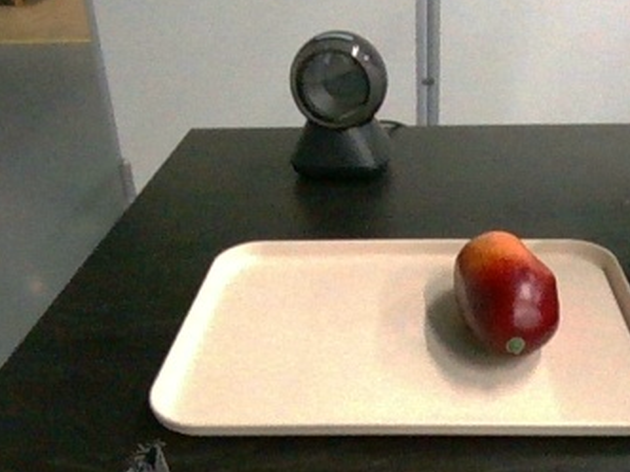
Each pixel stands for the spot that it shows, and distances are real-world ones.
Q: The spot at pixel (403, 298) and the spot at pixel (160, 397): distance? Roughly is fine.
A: It comes to 19 cm.
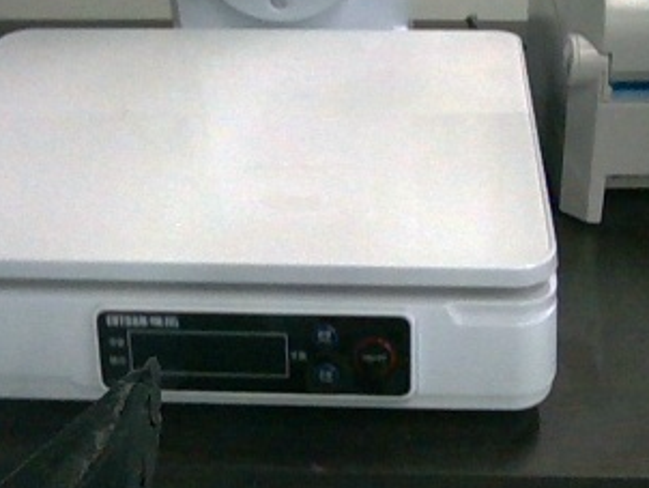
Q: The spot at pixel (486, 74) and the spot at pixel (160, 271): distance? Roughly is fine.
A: It comes to 24 cm.
